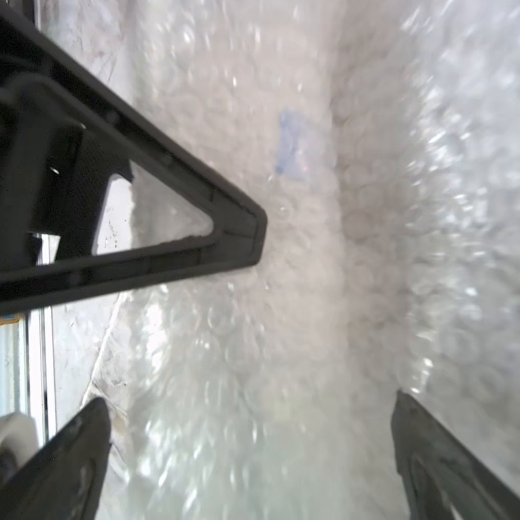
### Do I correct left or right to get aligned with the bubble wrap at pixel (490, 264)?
Right

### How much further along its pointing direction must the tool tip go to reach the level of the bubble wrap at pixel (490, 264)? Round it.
Around 1in

